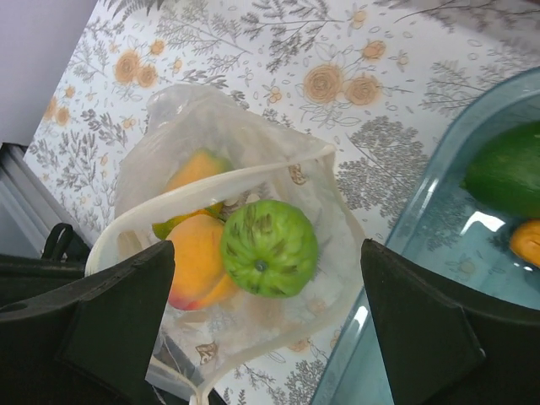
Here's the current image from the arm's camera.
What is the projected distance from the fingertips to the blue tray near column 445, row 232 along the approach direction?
About 8.2 cm, forward only.

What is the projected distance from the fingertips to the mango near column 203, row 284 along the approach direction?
About 4.0 cm, forward only.

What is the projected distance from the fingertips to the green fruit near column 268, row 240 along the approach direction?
About 4.2 cm, forward only.

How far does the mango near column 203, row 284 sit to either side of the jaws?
5.2 cm to the left.

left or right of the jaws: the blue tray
I'd say right.

